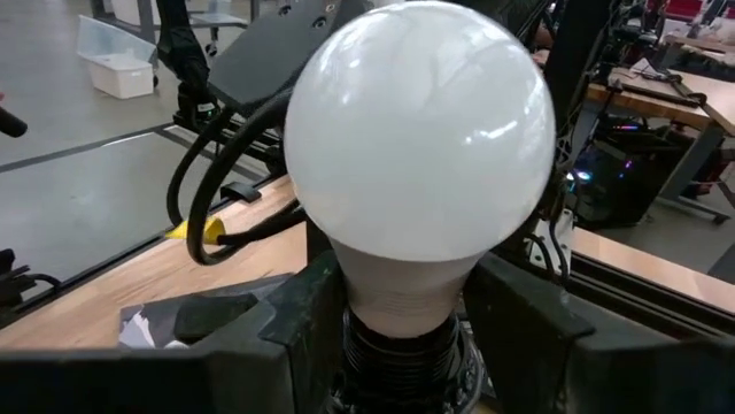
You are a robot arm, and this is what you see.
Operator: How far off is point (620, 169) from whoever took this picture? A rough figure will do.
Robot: Roughly 1.83 m.
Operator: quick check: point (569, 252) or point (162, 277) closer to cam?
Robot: Point (162, 277).
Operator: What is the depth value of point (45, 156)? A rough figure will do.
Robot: Roughly 1.94 m.
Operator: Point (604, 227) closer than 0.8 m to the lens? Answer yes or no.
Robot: No.
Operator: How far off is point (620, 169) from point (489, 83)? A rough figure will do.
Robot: Roughly 2.17 m.
